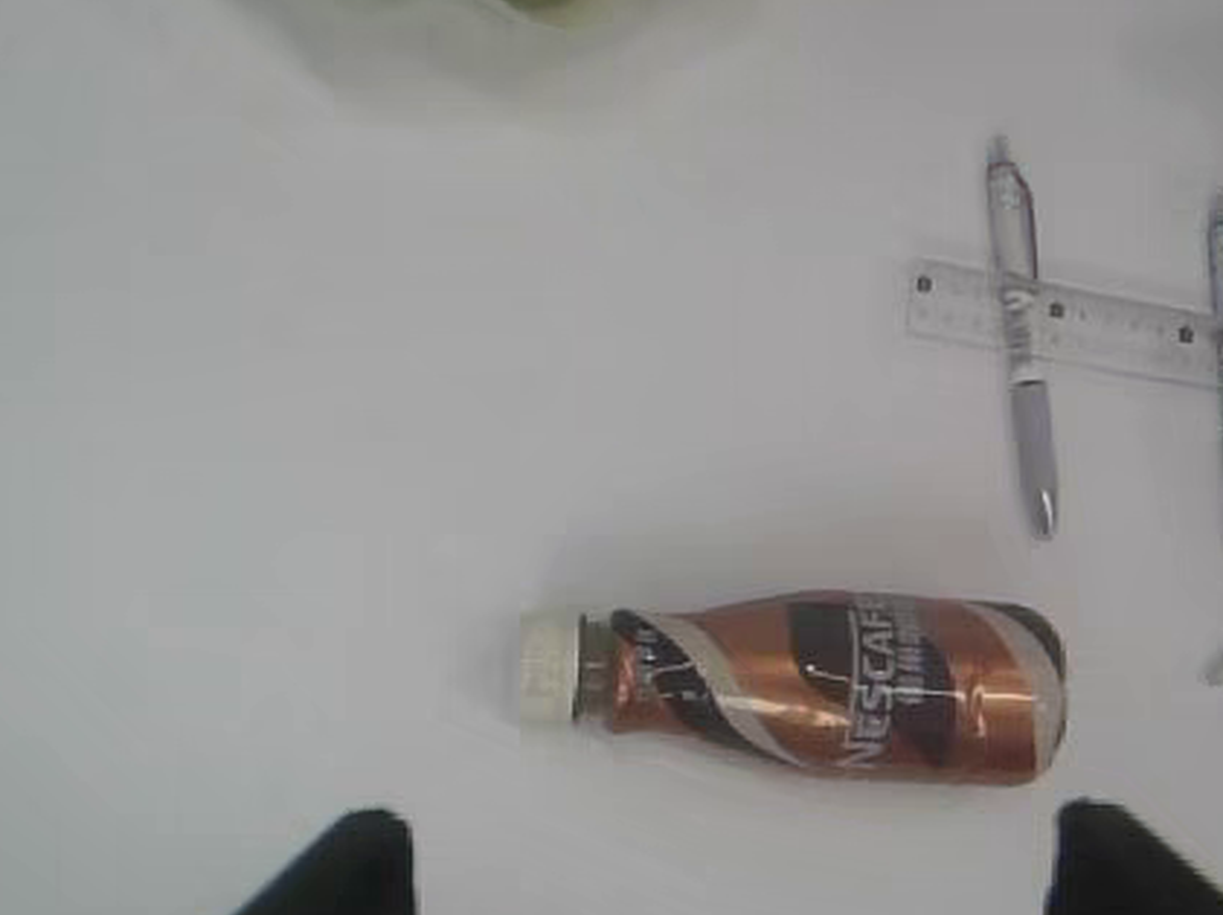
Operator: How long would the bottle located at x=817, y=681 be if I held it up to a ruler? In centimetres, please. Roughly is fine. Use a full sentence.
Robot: The true length of the bottle located at x=817, y=681, not its pixel size, is 16 cm.
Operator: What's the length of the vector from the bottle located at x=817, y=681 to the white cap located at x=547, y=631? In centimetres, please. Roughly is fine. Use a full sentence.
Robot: Measured point to point, the bottle located at x=817, y=681 and the white cap located at x=547, y=631 are 8 cm apart.
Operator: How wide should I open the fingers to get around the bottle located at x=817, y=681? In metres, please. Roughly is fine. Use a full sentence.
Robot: The width of the bottle located at x=817, y=681 is 0.05 m.
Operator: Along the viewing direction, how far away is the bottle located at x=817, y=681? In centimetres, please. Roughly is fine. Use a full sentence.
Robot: The camera sees the bottle located at x=817, y=681 at a depth of 41 cm.
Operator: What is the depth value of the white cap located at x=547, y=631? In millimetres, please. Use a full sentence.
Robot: From the lens, the white cap located at x=547, y=631 is about 417 mm away.
